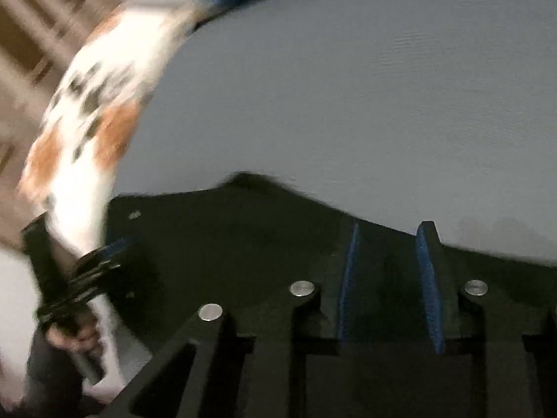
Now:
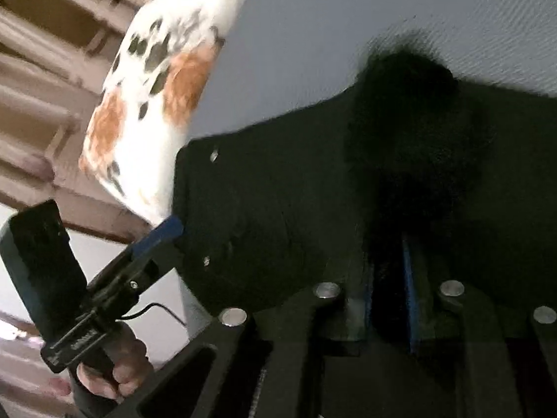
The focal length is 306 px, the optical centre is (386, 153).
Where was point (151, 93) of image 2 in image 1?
[86, 137]
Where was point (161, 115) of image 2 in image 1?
[93, 160]
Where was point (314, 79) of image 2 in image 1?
[205, 169]
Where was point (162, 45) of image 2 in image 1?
[98, 92]
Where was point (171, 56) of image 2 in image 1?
[105, 104]
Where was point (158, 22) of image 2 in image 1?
[96, 67]
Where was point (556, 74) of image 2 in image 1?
[341, 202]
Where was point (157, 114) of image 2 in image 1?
[90, 158]
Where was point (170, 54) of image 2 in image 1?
[104, 102]
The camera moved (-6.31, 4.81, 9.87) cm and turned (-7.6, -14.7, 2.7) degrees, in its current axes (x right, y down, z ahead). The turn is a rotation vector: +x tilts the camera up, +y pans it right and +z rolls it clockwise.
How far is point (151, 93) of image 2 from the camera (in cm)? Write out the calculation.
Same point in image 1: (86, 137)
Lens distortion: too large to triangulate
Estimated depth ≈ 47.6 cm
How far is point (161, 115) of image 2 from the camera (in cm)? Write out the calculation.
Same point in image 1: (93, 160)
Lens distortion: too large to triangulate
Estimated depth ≈ 46.7 cm
